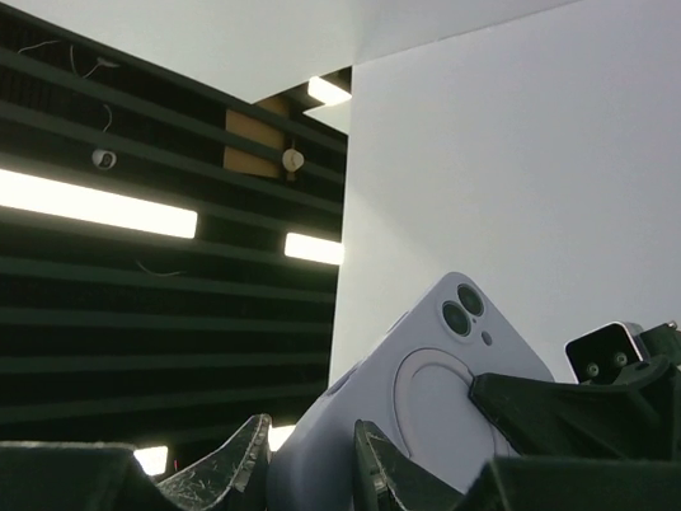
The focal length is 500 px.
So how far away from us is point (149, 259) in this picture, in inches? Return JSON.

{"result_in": 71.5}

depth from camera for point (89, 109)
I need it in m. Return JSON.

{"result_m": 1.610}

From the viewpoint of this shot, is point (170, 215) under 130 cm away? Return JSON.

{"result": false}

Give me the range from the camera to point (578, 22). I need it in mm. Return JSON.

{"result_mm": 636}

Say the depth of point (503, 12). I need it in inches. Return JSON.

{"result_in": 26.6}

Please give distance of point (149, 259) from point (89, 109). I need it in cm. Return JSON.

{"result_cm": 55.7}

